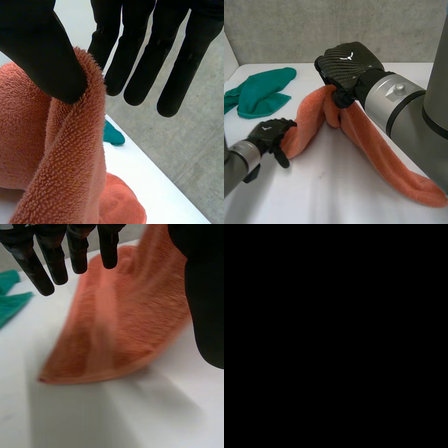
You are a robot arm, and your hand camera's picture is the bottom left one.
[request] Depth reading at the towel at (119, 331)?
[A] 48.9 centimeters [B] 21.2 centimeters [C] 32.2 centimeters [D] 74.3 centimeters
[reply] [B]
[request] Guess how far the surface at (152, 360) is from the lens.
[A] 29.3 centimeters [B] 17.6 centimeters [C] 48.7 centimeters
[reply] [B]
[request] Estimate the real-world distance between the towel at (119, 331) and the surface at (152, 360).
[A] 5.6 centimeters [B] 2.9 centimeters
[reply] [A]
[request] am i right that the surface at (102, 277) is further from camera than the surface at (32, 362)
[A] Yes [B] No
[reply] [A]
[request] Depth reading at the surface at (55, 388)?
[A] 16.5 centimeters [B] 31.3 centimeters
[reply] [A]
[request] For this image, determine the depth of the surface at (52, 378).
[A] 32.4 centimeters [B] 9.4 centimeters [C] 60.1 centimeters [D] 17.5 centimeters
[reply] [D]
[request] Estimate the distance from the camera to the surface at (112, 304).
[A] 46.7 centimeters [B] 26.4 centimeters
[reply] [B]
